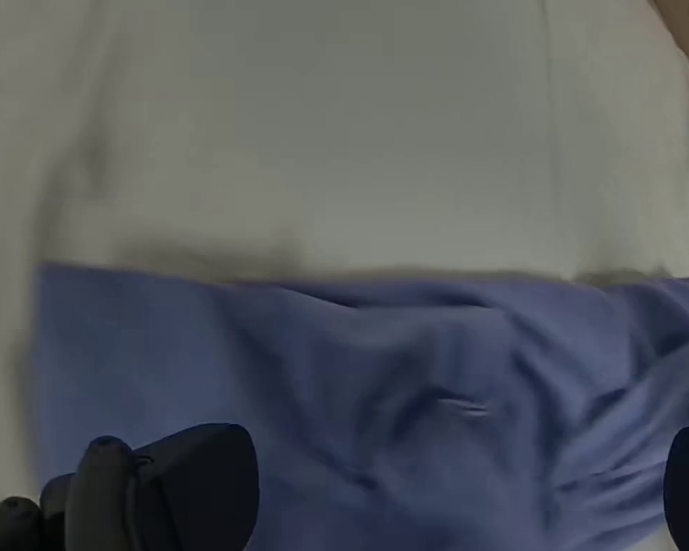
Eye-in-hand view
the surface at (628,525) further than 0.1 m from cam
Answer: yep
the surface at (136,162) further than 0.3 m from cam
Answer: nope
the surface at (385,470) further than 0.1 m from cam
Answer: yep
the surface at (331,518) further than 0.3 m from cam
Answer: nope
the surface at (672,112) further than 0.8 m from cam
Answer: nope
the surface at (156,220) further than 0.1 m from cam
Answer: yep
